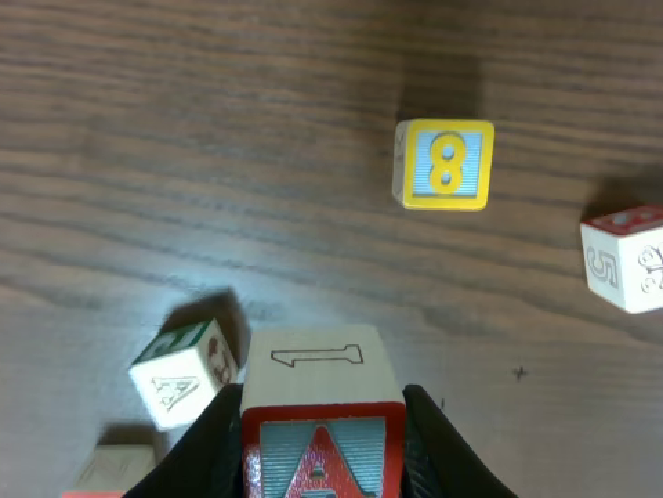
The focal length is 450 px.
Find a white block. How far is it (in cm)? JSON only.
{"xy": [183, 368], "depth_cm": 17.5}
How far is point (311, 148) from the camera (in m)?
0.183
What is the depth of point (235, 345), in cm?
20.5
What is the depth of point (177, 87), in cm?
17.8
